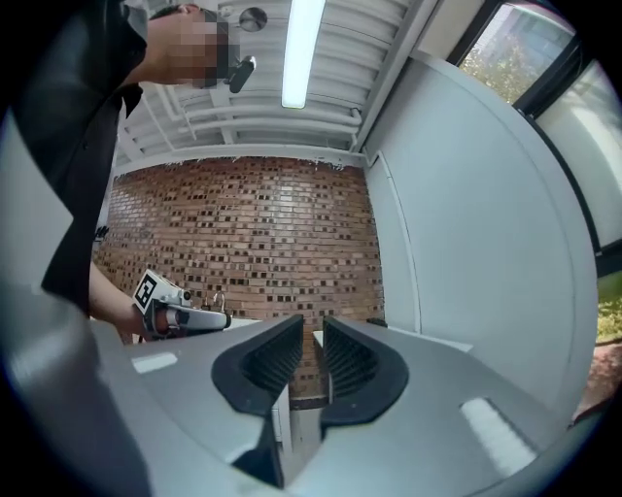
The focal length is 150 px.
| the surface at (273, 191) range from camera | 1.4 m |
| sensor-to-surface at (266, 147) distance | 1.4 m |
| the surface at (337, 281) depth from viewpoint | 1.2 m |
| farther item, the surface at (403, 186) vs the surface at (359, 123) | the surface at (359, 123) |
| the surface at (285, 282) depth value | 1.1 m |
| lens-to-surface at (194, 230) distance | 1.1 m |
